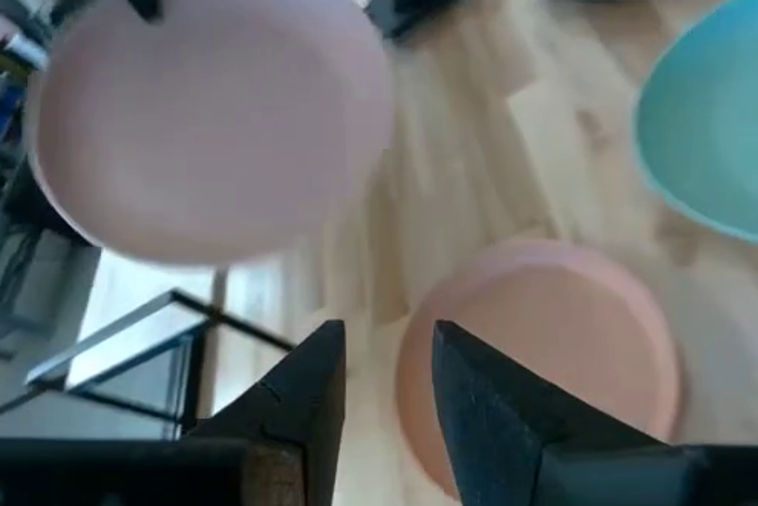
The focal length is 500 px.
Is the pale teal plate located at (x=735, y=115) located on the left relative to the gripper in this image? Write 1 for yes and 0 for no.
0
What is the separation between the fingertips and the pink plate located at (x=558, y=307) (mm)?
About 275 mm from the pink plate located at (x=558, y=307).
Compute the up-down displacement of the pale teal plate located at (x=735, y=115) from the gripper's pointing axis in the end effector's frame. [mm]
The pale teal plate located at (x=735, y=115) is 33 mm up.
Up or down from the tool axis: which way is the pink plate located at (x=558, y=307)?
For pointing at the pink plate located at (x=558, y=307), the required vertical shift in the gripper frame is down.
